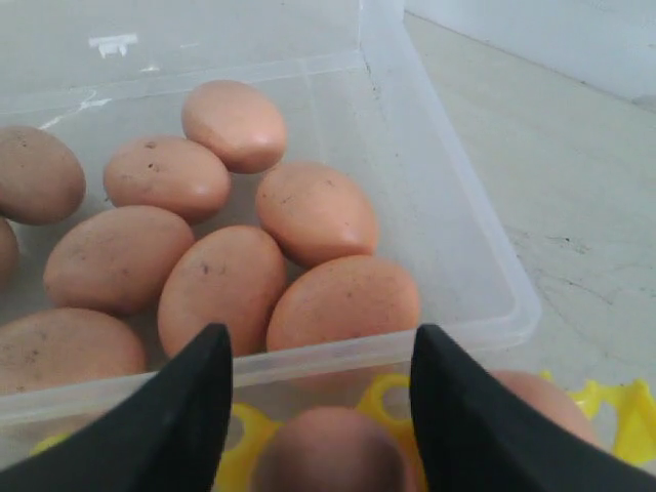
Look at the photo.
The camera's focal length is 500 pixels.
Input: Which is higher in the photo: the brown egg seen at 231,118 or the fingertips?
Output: In the photo, the brown egg seen at 231,118 appears higher than the fingertips.
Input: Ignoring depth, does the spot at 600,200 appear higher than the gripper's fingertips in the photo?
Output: Yes.
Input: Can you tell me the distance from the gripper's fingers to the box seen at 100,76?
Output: Close to 27.6 centimetres.
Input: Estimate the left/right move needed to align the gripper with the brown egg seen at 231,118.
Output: Roughly 4.2 centimetres left for the brown egg seen at 231,118.
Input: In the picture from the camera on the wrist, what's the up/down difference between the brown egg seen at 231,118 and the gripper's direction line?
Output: Looks like 3.5 centimetres up.
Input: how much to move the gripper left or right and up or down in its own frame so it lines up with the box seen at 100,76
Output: In gripper coordinates, pointing the fingers straight at the box seen at 100,76 calls for a shift of 13.9 centimetres left and 4.7 centimetres up.
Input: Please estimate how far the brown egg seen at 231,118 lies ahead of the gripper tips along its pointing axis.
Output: 13.9 centimetres more.
